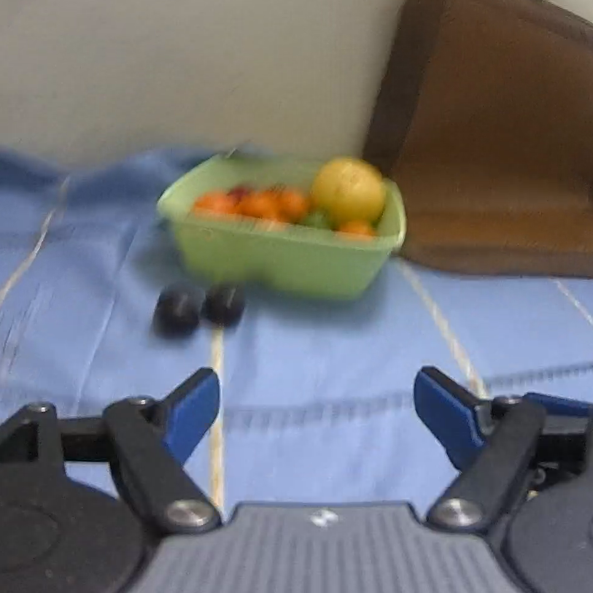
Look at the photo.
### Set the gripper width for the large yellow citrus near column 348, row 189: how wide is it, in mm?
Roughly 64 mm

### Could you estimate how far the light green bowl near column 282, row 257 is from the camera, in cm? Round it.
Roughly 30 cm

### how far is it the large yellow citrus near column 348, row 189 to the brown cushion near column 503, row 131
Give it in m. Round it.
Roughly 0.22 m

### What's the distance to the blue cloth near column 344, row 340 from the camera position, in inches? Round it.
Roughly 11 in

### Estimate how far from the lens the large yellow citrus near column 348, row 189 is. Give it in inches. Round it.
Roughly 14 in

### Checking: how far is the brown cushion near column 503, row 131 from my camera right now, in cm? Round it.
Roughly 46 cm

